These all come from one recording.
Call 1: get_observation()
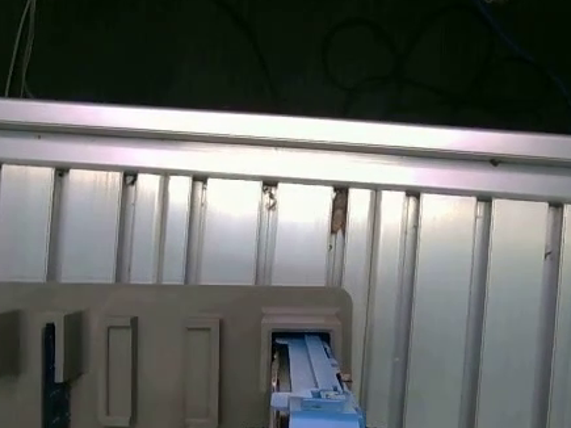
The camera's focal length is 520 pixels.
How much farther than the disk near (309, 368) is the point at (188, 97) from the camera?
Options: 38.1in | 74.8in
38.1in
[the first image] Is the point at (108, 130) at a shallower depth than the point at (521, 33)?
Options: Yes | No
Yes
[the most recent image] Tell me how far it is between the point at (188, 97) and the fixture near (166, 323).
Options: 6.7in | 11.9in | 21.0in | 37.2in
37.2in
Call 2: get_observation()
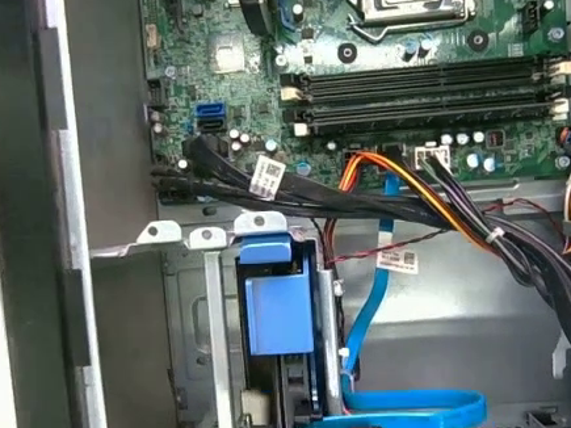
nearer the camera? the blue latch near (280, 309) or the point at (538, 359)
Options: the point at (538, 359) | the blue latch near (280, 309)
the blue latch near (280, 309)
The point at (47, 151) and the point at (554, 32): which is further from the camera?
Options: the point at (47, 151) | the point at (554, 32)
the point at (554, 32)
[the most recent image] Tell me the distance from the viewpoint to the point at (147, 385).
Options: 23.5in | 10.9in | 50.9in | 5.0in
10.9in
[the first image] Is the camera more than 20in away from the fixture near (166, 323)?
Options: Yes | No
No
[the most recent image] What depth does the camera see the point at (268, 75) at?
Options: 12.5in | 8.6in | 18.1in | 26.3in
12.5in
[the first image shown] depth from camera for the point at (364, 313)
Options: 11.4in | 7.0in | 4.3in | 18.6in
11.4in
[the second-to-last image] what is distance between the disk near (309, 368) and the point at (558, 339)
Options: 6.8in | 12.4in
6.8in
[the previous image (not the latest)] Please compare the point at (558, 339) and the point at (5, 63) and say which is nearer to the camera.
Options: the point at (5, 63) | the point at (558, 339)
the point at (558, 339)
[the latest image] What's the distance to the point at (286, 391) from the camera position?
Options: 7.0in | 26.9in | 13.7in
7.0in
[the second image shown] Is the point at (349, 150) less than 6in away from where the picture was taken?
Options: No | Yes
No
